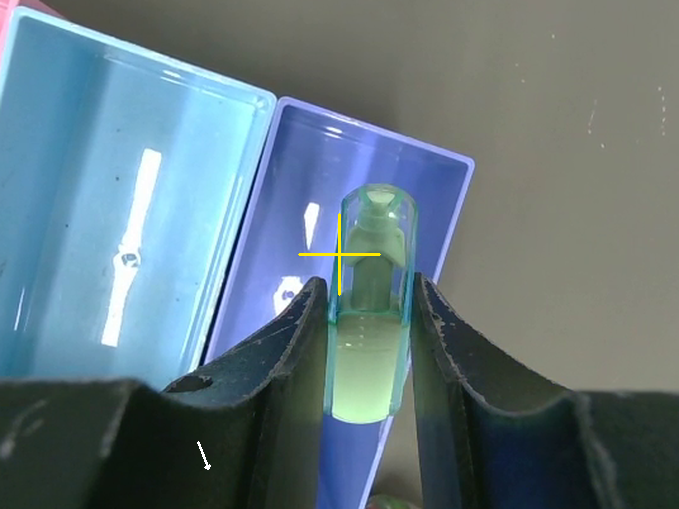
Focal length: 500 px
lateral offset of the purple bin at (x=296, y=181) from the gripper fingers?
Left by 36 millimeters
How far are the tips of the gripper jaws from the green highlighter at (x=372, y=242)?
About 18 millimeters
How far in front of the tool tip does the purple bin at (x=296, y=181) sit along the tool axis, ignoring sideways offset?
About 82 millimeters
